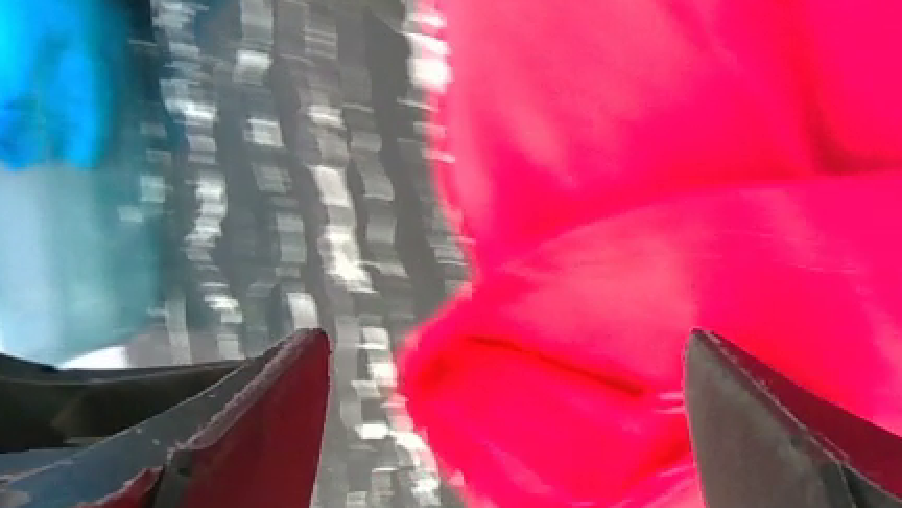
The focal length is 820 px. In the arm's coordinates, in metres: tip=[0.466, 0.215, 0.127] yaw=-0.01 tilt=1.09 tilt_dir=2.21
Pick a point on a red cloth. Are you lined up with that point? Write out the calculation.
Red cloth: at (702, 113)
Spot straight below the gripper: (769, 297)
Gap right in the image ≈ -0.020 m
Gap up in the image ≈ 0.047 m
Image right, in the arm's axes = (cos(yaw), sin(yaw)) = (cos(-0.01), sin(-0.01)) = (1.000, -0.010)
Image up, in the arm's axes = (-sin(yaw), cos(yaw)) = (0.010, 1.000)
Move = gap right × image right + gap up × image up = -0.020 × (1.000, -0.010) + 0.047 × (0.010, 1.000) = (-0.020, 0.047) m
New position = tip + move = (0.466, 0.215) + (-0.020, 0.047) = (0.446, 0.262) m
Length of the move = √((-0.020)² + 0.047²) = 0.051 m
Lined up (within 0.02 m)? 0.051 ≥ 0.02, so no
